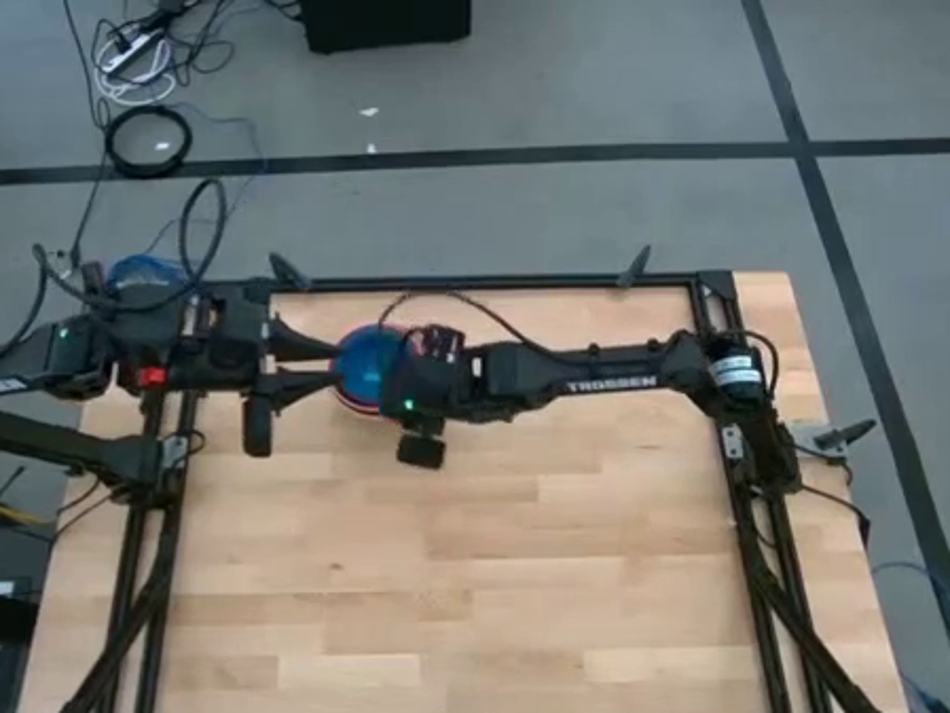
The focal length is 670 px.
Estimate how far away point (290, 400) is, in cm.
69.0
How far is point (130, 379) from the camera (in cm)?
64.1
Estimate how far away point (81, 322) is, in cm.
63.1
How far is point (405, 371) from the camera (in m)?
0.735
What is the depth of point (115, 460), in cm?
88.9
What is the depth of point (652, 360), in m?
0.692
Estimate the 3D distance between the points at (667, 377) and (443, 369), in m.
0.235
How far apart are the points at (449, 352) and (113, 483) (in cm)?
48.1
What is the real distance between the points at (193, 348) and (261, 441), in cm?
11.3
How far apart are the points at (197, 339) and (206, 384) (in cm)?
4.4
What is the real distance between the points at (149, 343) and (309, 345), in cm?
16.9
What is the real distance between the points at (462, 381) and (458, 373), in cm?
1.3
